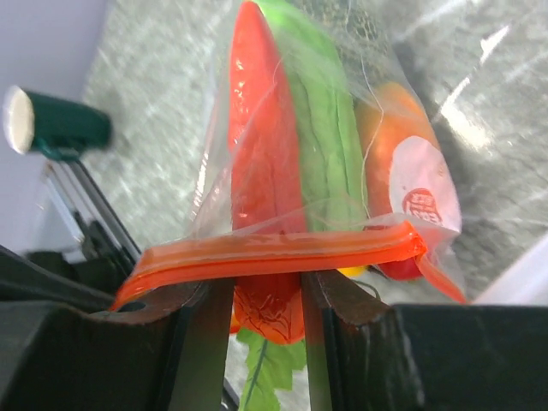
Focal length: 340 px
What depth would a depth sensor at the camera report for point (402, 208)? [millimeters]
The depth is 179 millimetres.
What's the distance to point (473, 219) from the camera position? [millimeters]
Point (473, 219) sits about 243 millimetres away.
how far away is point (187, 328) from the camera in this shot
[millimeters]
Estimated at 62 millimetres.
I want to know how far point (405, 38) is from the camera. [millimeters]
Point (405, 38) sits about 266 millimetres away.
Which is closer to the camera if you compare point (177, 273) and point (441, 184)?
Looks like point (177, 273).
